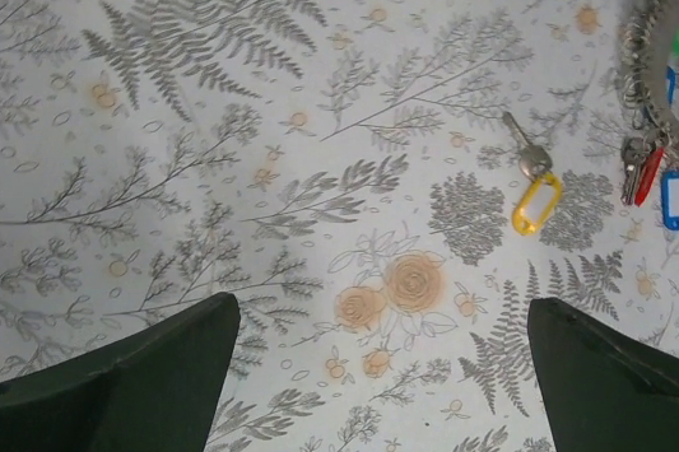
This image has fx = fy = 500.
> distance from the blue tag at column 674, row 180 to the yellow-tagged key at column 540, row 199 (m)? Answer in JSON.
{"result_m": 0.125}
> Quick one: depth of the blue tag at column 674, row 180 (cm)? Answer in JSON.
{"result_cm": 39.2}
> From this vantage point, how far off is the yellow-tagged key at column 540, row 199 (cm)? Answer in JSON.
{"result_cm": 35.5}
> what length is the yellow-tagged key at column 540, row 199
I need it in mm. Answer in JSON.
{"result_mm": 48}
